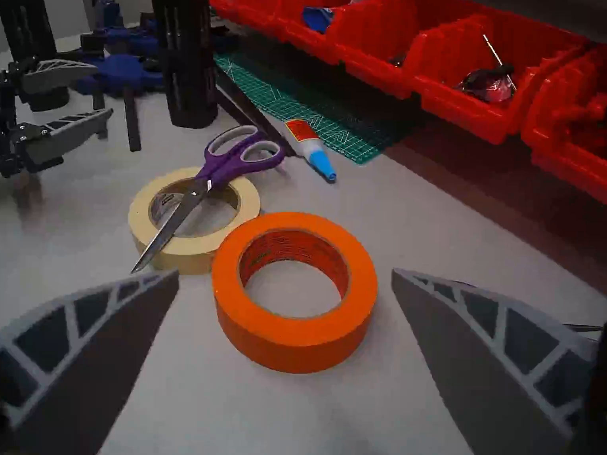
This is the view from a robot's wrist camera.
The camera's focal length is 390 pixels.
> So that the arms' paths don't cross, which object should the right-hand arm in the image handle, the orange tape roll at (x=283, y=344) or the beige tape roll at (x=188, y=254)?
the orange tape roll
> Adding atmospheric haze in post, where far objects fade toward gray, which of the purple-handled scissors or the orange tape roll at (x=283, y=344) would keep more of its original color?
the orange tape roll
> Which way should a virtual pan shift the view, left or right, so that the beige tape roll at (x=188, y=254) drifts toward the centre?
left
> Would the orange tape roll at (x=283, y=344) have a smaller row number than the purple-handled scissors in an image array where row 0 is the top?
no
